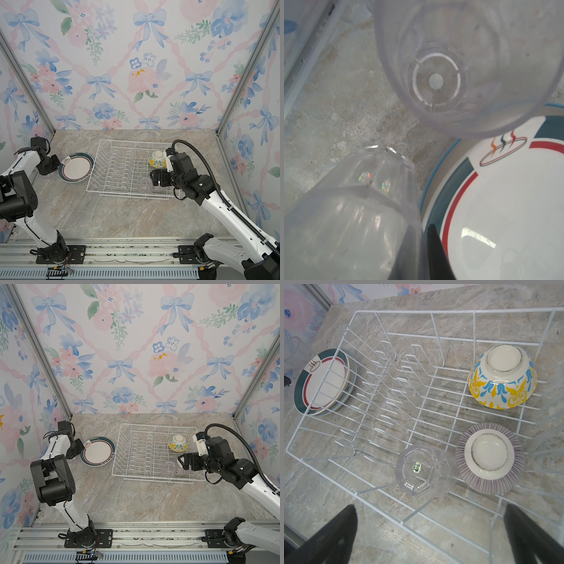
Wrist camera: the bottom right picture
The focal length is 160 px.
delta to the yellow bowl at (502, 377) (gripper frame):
right 0.119m; up 0.037m; forward 0.194m
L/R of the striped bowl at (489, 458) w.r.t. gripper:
right
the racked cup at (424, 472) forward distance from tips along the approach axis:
0.101m
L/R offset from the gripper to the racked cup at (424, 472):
left 0.007m
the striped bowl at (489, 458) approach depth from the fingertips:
0.111m
